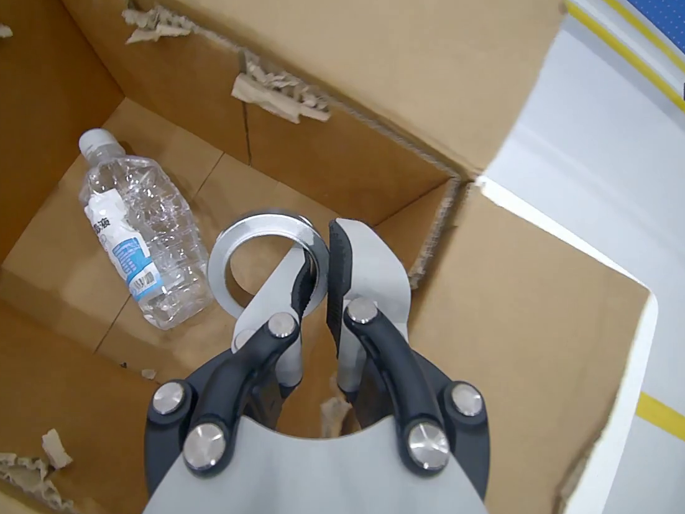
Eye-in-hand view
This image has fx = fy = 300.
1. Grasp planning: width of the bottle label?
1.1 inches.
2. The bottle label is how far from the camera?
9.0 inches.
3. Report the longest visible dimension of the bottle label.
3.7 inches.
